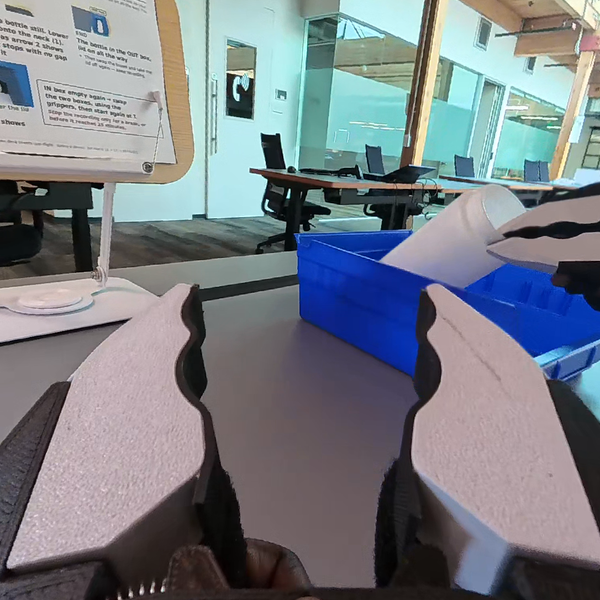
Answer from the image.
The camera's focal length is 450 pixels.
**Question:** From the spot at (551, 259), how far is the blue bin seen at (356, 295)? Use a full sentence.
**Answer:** The distance of the spot at (551, 259) from the blue bin seen at (356, 295) is about 185 millimetres.

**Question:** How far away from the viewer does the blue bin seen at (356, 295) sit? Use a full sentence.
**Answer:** In this image, the depth of the blue bin seen at (356, 295) is roughly 459 millimetres.

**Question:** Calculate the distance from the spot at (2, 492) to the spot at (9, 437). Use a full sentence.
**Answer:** From the spot at (2, 492) to the spot at (9, 437) it is 13 millimetres.

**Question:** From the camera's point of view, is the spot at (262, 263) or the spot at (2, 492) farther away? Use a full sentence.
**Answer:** Of the pair the spot at (2, 492) and the spot at (262, 263), the one farther out is the spot at (262, 263).

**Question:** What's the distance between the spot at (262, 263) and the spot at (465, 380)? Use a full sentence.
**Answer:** The spot at (465, 380) lies at a distance from the spot at (262, 263) of about 737 millimetres.

